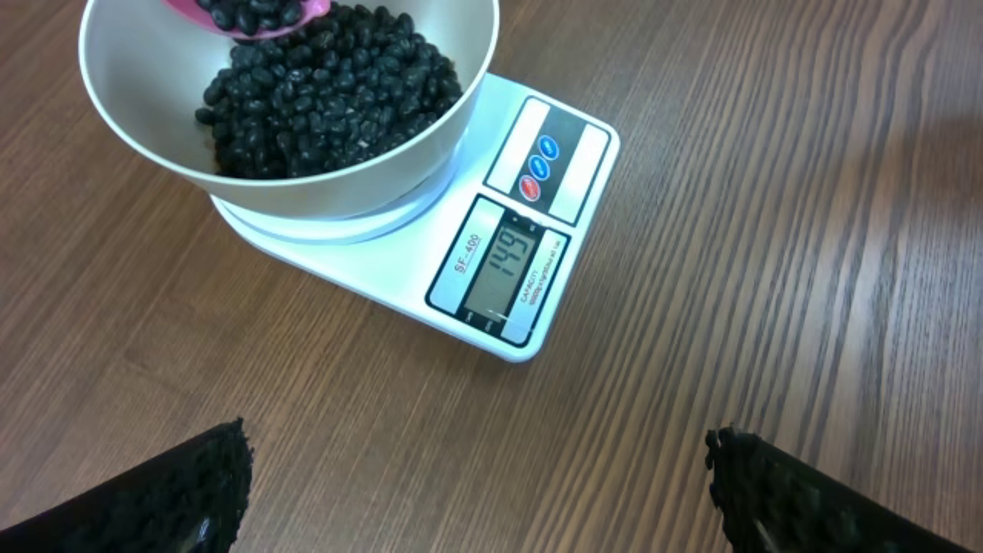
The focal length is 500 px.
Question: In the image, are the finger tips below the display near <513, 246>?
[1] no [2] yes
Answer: [2] yes

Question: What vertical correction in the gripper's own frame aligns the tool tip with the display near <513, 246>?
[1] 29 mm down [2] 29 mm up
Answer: [1] 29 mm down

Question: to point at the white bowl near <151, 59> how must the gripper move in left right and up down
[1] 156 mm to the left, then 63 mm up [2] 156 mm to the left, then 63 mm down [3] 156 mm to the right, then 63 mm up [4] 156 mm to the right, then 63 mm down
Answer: [1] 156 mm to the left, then 63 mm up

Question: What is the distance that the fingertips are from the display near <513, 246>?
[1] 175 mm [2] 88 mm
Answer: [1] 175 mm

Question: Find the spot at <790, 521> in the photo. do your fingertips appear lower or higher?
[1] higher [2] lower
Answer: [1] higher

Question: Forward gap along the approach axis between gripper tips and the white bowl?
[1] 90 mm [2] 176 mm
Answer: [2] 176 mm

